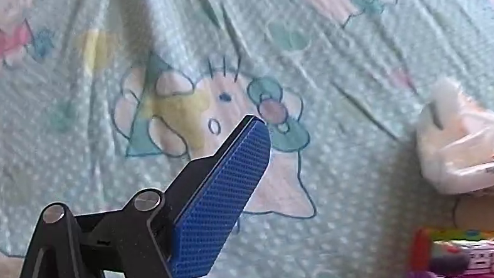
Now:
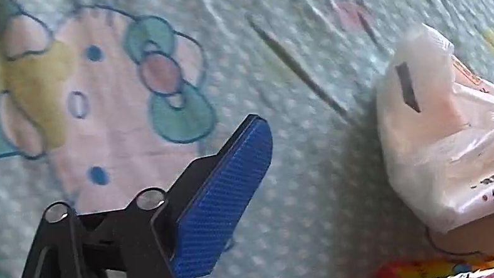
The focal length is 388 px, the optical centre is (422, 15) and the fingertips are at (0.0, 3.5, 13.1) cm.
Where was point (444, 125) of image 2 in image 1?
[457, 135]
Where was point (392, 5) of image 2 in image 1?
[429, 71]
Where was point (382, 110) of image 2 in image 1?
[419, 134]
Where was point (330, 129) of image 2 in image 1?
[386, 148]
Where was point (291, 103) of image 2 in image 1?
[360, 132]
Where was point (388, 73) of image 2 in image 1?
[423, 110]
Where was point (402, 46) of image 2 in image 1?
[430, 91]
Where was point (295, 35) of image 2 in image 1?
[362, 90]
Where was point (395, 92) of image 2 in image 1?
[428, 121]
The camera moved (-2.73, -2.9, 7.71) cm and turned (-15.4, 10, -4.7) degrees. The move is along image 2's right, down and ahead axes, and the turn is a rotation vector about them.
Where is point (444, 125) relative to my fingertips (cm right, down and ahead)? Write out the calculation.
Match in image 1: (457, 135)
Lens distortion: small
Without the rotation = (457, 135) rotated by (15.4, -10, 4.7) degrees = (383, 27)
Parallax in y = 27 - 125 = -98 px
Pixels from centre = 27 - 15 = 12 px
Depth = (focal length * move down - pixels from centre * move ahead) / parallax = (388 * (-2.9) - 12 * 7.71) / (-98) = (-1125.2 - 92.52) / (-98) = -1217.72 / (-98) = 12.4 cm
Right of the camera = (x - centre x) * depth / focal length = (444 - 422) * 12.4 / 388 = 0.7 cm
Down from the camera = (y - centre y) * depth / focal length = (125 - 15) * 12.4 / 388 = 3.5 cm
Offset = (right, down, depth) - fingertips = (0.7, 3.5, 12.4) - (0.0, 3.5, 13.1) = (0.7, 0.0, -0.7) cm
Between the fingers? yes
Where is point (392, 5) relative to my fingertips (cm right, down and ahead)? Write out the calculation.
Match in image 1: (429, 71)
Lens distortion: small
Without the rotation = (429, 71) rotated by (15.4, -10, 4.7) degrees = (360, -36)
Parallax in y = -36 - 5 = -41 px
Pixels from centre = -36 - 15 = -51 px
Depth = (focal length * move down - pixels from centre * move ahead) / parallax = (388 * (-2.9) - (-51) * 7.71) / (-41) = (-1125.2 - (-393.21)) / (-41) = -731.99 / (-41) = 17.9 cm
Right of the camera = (x - centre x) * depth / focal length = (392 - 422) * 17.9 / 388 = -1.4 cm
Down from the camera = (y - centre y) * depth / focal length = (5 - 15) * 17.9 / 388 = -0.5 cm
Offset = (right, down, depth) - fingertips = (-1.4, -0.5, 17.9) - (0.0, 3.5, 13.1) = (-1.4, -4.0, 4.8) cm
Between the fingers? no
